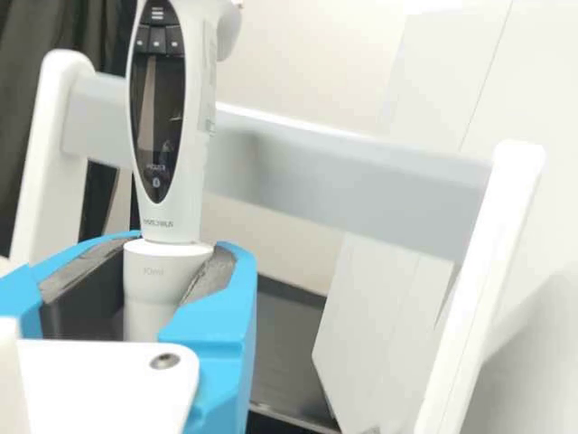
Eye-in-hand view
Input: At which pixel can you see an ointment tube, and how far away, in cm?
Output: I can't answer that: there isn't an ointment tube in the photo.
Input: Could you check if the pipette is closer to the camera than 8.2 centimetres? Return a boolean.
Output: false
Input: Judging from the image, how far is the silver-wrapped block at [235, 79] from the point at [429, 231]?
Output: I can't see the silver-wrapped block here.
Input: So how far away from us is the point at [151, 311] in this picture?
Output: 11.9 centimetres
